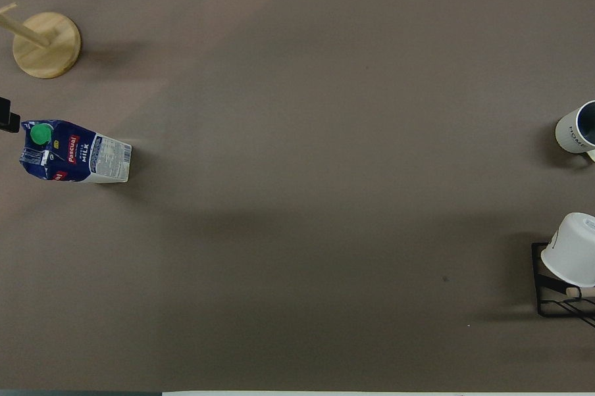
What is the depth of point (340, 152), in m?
0.860
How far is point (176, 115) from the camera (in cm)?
86.9
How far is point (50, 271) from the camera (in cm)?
83.9
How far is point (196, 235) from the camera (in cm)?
84.4
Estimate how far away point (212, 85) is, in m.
0.878
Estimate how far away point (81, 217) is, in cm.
84.4
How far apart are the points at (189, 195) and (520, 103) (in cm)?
65.6
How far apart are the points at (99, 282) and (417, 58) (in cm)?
73.1
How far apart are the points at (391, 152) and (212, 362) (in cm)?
50.4
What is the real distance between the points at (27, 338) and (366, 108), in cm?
74.8
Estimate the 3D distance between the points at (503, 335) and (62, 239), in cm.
83.4
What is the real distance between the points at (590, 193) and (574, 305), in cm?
21.0
